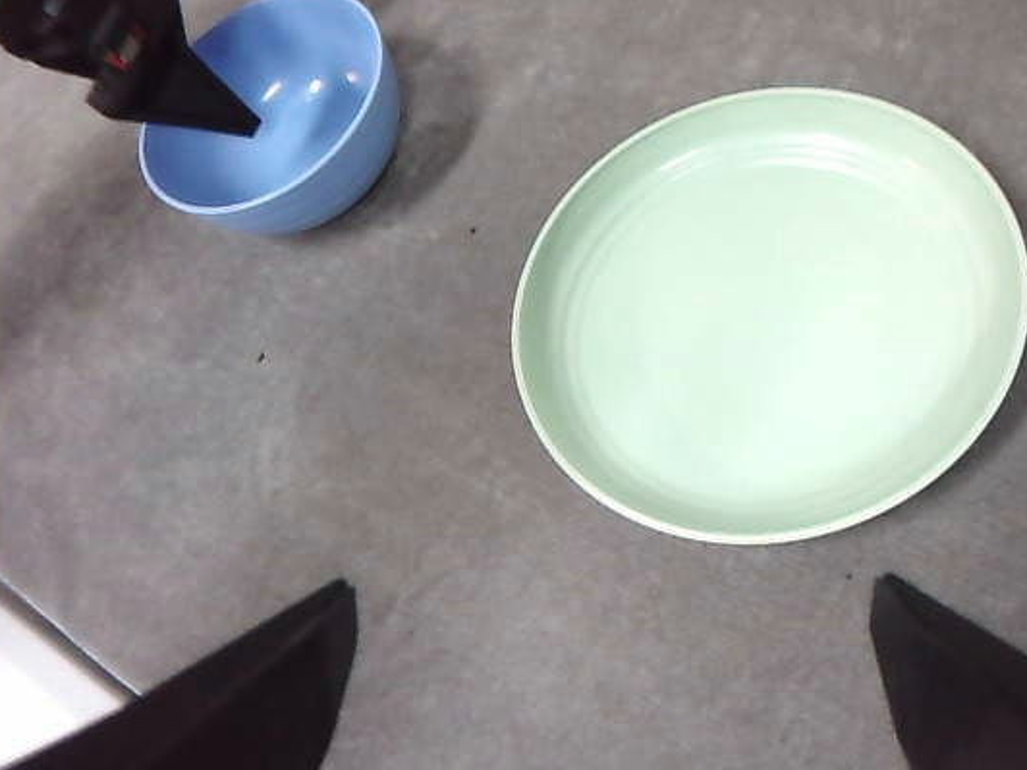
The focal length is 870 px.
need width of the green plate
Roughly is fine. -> 20 centimeters
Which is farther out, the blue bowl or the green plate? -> the blue bowl
